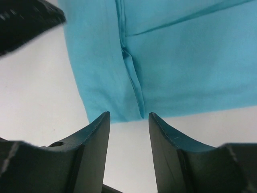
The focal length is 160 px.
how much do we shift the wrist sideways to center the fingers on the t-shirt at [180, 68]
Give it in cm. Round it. 7 centimeters right
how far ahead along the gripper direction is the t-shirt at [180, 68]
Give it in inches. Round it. 3 inches
